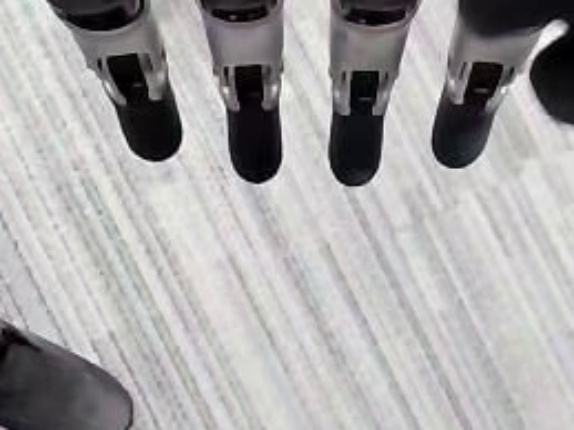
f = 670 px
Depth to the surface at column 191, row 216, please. 23.1 inches
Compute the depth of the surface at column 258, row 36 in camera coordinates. 5.7 inches
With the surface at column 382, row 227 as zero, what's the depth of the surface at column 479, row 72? -19.8 inches
